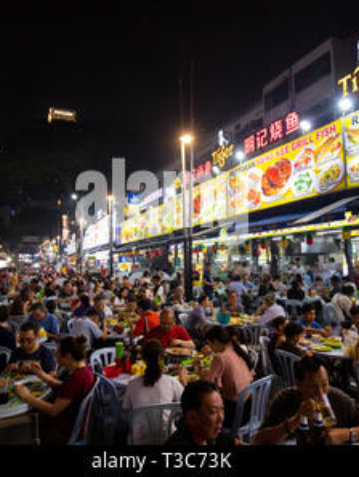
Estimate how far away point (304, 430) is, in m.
2.71
